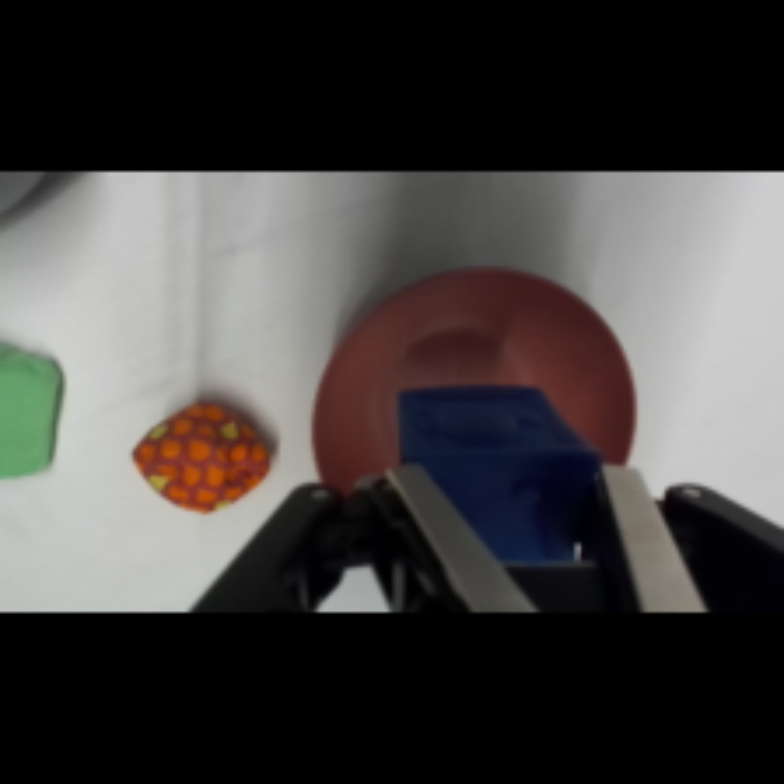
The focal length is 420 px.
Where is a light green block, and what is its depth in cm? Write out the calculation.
Pixel: (29, 386)
Edge pixels: (31, 358), (31, 474)
Apparent size = 474 - 358 = 116 px
True size ≈ 7.5 cm
Distance = focal length * true size / apparent size = 420 * 7.5 / 116 = 27.2 cm
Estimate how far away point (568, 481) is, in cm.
11.6
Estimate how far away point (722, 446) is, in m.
0.31
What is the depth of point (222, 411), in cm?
25.1
